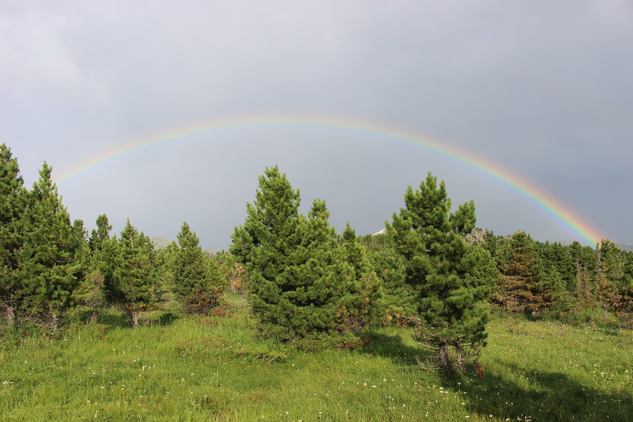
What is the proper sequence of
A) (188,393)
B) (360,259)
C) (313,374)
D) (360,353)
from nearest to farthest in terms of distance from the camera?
(188,393) → (313,374) → (360,353) → (360,259)

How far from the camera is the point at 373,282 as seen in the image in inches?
714

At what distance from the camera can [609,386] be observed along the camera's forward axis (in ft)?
28.1

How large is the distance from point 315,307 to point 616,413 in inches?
378

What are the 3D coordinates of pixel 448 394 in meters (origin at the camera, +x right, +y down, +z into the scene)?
(3.48, 4.82, 8.10)

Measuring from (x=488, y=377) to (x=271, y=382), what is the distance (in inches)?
265

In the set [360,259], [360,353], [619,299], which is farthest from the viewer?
[619,299]

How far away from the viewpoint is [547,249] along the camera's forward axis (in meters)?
52.5

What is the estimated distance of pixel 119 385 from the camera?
336 inches

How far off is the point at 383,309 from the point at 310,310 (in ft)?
22.4

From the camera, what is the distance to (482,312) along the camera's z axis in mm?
9086

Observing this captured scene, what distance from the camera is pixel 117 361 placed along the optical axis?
1110 centimetres

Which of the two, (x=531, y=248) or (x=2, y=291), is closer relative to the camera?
(x=2, y=291)

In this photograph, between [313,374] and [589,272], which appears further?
[589,272]

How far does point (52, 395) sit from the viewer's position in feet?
25.2

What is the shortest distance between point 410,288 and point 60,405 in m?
9.67

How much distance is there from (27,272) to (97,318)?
955 cm

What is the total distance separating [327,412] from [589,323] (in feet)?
115

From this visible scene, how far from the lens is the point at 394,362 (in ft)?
38.6

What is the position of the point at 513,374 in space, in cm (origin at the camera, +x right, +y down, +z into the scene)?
(619, 513, 965)

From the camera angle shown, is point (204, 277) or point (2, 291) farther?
point (204, 277)

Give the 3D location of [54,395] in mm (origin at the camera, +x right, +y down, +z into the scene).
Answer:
(-6518, 4608, 7672)

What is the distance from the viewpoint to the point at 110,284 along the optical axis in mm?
20891
